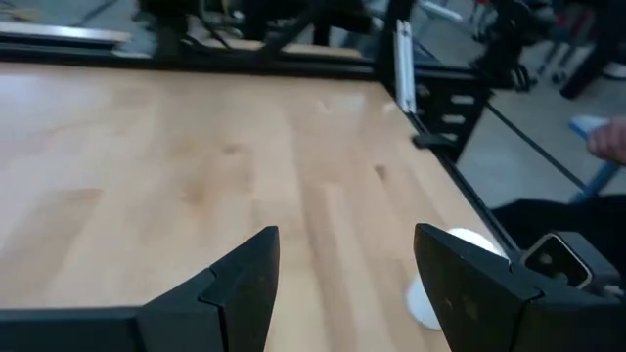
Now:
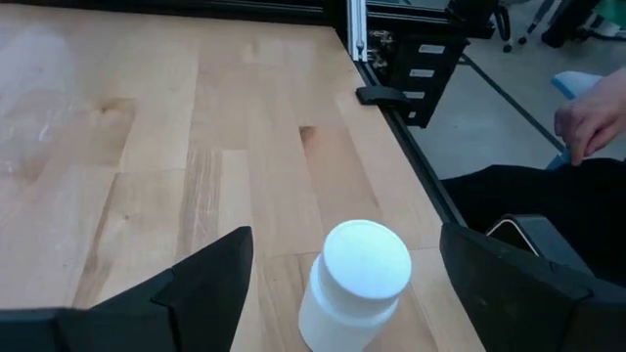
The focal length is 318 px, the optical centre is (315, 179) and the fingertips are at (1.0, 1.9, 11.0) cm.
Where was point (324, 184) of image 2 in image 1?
[402, 209]
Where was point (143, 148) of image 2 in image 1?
[265, 181]
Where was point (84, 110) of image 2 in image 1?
[215, 152]
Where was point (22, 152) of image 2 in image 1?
[184, 183]
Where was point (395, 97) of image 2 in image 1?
[443, 142]
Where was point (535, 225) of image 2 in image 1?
[573, 240]
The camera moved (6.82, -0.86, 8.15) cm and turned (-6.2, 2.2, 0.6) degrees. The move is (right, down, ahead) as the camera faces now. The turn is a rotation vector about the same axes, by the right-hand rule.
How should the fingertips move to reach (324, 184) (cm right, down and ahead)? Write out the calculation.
Same point in image 1: (402, 209)
Lens distortion: small
With the camera's turn undone = (402, 209) rotated by (6.2, -2.2, -0.6) degrees = (389, 174)
Parallax in x = 389 - 324 = 65 px
Pixels from centre = 389 - 315 = 74 px
Depth = (focal length * move right - pixels from centre * move ahead) / parallax = (318 * 6.82 - 74 * 8.15) / 65 = (2168.76 - 603.1) / 65 = 1565.66 / 65 = 24.1 cm
Right of the camera = (x - centre x) * depth / focal length = (324 - 315) * 24.1 / 318 = 0.7 cm
Down from the camera = (y - centre y) * depth / focal length = (184 - 179) * 24.1 / 318 = 0.4 cm
Offset = (right, down, depth) - fingertips = (0.7, 0.4, 24.1) - (1.0, 1.9, 11.0) = (-0.3, -1.5, 13.1) cm
Between the fingers? no
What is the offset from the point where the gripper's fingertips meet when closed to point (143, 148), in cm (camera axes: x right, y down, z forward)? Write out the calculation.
Same point in image 1: (265, 181)
Lens distortion: small
With the camera's turn undone = (265, 181) rotated by (6.2, -2.2, -0.6) degrees = (252, 147)
Parallax in x = 252 - 143 = 109 px
Pixels from centre = 252 - 315 = -63 px
Depth = (focal length * move right - pixels from centre * move ahead) / parallax = (318 * 6.82 - (-63) * 8.15) / 109 = (2168.76 - (-513.45)) / 109 = 2682.21 / 109 = 24.6 cm
Right of the camera ≈ -13.5 cm
Down from the camera ≈ -2.5 cm
Offset = (right, down, depth) - fingertips = (-13.5, -2.5, 24.6) - (1.0, 1.9, 11.0) = (-14.5, -4.4, 13.6) cm
Between the fingers? no
